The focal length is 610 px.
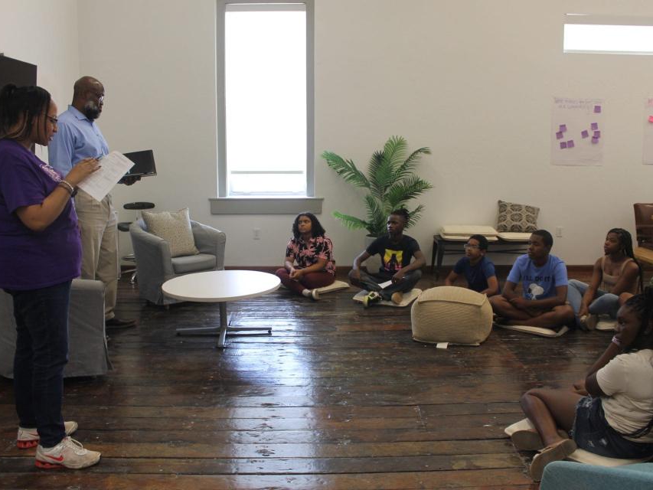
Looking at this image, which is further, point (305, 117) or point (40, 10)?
point (305, 117)

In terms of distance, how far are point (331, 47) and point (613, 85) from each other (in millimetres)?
3100

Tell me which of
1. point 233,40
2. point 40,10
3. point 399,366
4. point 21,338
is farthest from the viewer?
point 233,40

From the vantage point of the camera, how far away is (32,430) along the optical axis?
2754mm

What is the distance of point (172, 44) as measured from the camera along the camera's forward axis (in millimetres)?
6493

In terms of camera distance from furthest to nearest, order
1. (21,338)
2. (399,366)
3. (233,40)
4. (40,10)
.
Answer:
(233,40) > (40,10) > (399,366) > (21,338)

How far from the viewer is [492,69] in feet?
21.6

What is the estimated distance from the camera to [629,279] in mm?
4503

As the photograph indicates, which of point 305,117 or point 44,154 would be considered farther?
point 305,117

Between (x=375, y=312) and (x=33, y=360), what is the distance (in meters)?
3.11

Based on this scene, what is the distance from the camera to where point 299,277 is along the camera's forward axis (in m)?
5.69

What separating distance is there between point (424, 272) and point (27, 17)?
456cm

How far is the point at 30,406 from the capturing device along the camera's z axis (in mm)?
2707

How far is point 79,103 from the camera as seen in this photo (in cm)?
415

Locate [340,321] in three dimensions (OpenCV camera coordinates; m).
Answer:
(0.11, 0.61, 4.87)

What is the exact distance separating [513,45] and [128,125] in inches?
166

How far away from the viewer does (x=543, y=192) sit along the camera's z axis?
677 centimetres

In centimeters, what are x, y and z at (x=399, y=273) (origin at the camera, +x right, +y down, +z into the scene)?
(64, 25, 534)

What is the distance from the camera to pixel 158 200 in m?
6.73

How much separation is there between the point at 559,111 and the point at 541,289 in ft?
9.36

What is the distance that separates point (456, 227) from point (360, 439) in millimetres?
4002

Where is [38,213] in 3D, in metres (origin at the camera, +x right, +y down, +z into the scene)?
(-1.07, -0.12, 2.28)

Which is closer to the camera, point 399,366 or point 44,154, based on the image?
point 399,366
